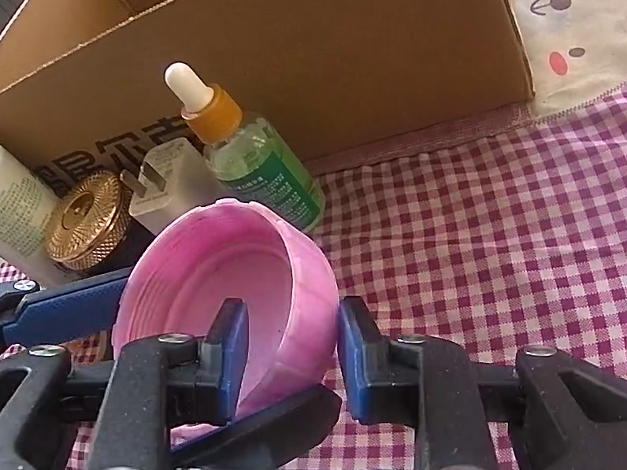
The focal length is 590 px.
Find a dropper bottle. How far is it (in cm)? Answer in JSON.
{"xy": [246, 155], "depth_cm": 22.7}
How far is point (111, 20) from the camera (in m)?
0.447
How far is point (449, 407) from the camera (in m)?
0.076
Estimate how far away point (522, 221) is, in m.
0.207
